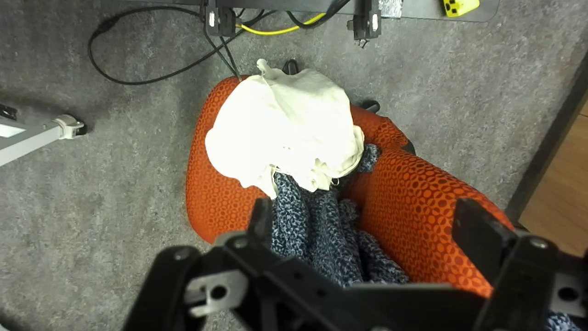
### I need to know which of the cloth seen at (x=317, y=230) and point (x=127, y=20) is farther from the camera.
point (x=127, y=20)

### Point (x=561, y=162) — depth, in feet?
4.0

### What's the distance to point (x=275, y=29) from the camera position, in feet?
4.0

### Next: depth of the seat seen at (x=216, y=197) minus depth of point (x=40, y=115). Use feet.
-1.5

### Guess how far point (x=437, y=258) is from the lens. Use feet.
1.6

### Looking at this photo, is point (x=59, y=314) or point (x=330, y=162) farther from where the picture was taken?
point (x=59, y=314)

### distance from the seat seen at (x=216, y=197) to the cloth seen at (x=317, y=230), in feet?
1.0

